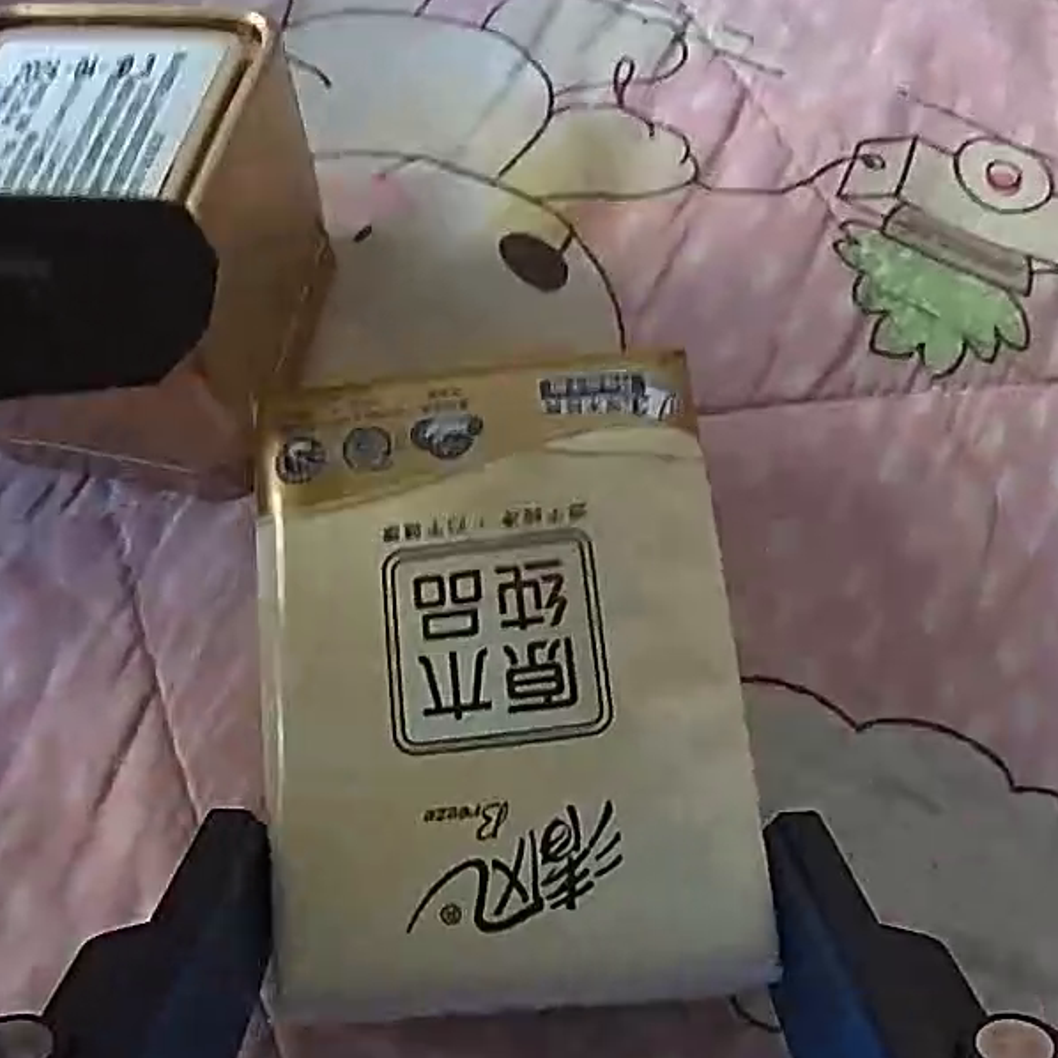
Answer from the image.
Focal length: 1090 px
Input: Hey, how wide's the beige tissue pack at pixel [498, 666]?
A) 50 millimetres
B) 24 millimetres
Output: A
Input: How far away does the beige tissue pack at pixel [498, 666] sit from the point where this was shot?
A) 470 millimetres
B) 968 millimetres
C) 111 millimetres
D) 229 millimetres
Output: C
